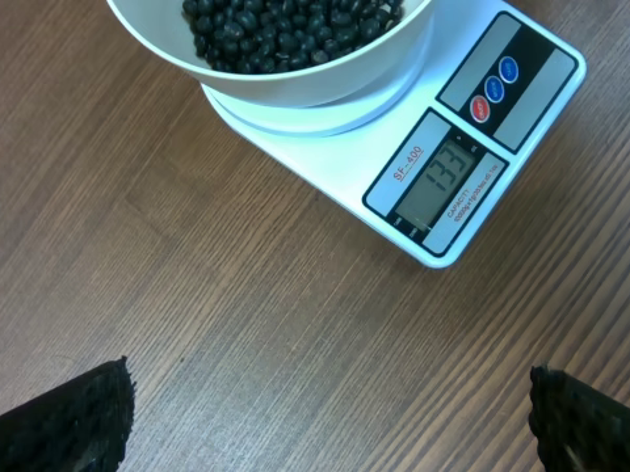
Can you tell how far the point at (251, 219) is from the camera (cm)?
~27.1 centimetres
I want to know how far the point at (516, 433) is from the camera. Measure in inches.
~8.9 inches
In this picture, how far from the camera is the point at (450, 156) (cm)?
~23.5 centimetres
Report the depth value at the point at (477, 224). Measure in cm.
~23.1 centimetres
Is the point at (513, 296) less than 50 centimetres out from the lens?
yes
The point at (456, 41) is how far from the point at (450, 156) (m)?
~0.068 metres
